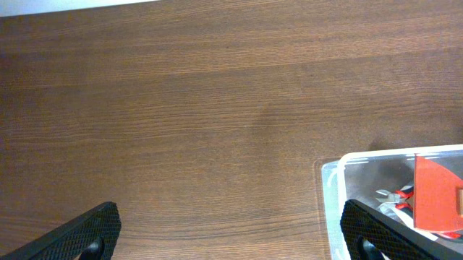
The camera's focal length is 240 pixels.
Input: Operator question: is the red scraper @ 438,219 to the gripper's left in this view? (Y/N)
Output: N.
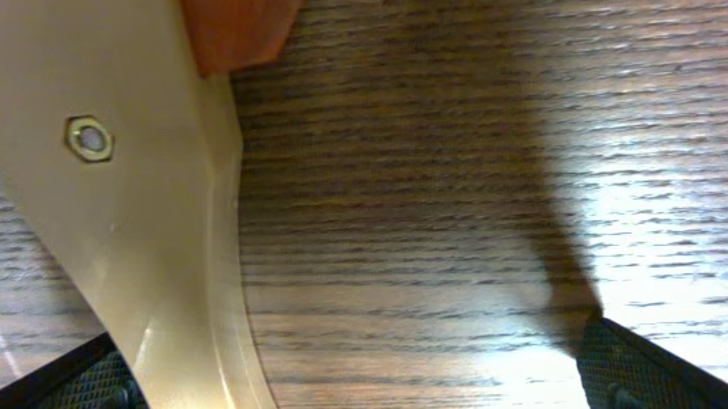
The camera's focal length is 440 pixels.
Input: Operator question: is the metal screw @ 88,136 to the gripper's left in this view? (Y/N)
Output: Y.
